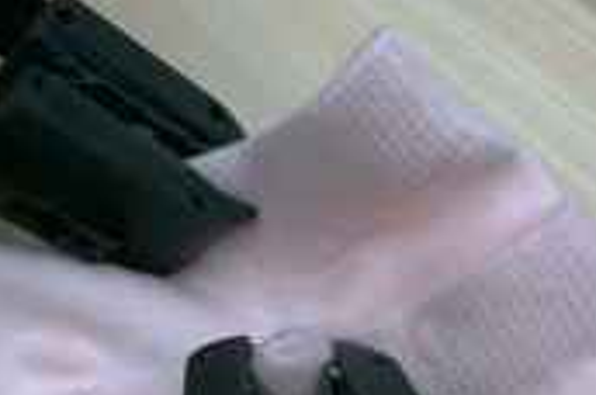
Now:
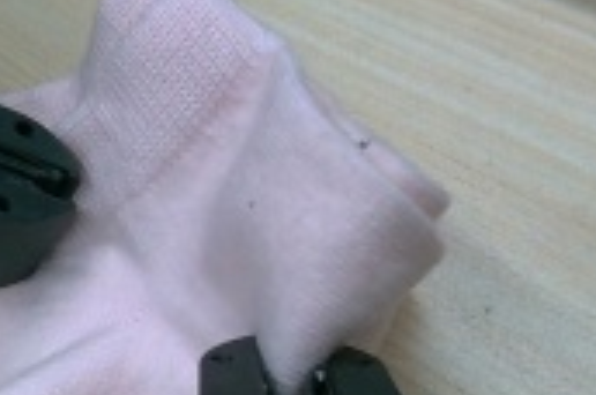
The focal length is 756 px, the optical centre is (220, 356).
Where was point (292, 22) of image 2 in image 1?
[552, 149]
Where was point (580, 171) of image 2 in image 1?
out of view
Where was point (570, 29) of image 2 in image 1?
out of view
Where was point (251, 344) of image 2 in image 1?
on the gripper
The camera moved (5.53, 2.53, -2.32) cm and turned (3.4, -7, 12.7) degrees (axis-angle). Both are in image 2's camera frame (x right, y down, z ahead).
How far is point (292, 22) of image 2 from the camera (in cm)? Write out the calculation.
Match in image 1: (552, 149)
Lens distortion: small
Corrected for the turn = (552, 149) rotated by (-3.4, 7, -12.7) degrees = (608, 105)
Shift in x = 608 - 292 = 316 px
Pixels from centre = 608 - 220 = 388 px
Depth = (focal length * move right - pixels from centre * move ahead) / shift = (756 * 5.53 - 388 * (-2.32)) / 316 = (4180.68 - (-900.16)) / 316 = 5080.84 / 316 = 16.1 cm
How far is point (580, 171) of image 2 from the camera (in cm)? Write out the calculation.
Match in image 1: out of view, so can't triangulate
Depth ~ 13.2 cm
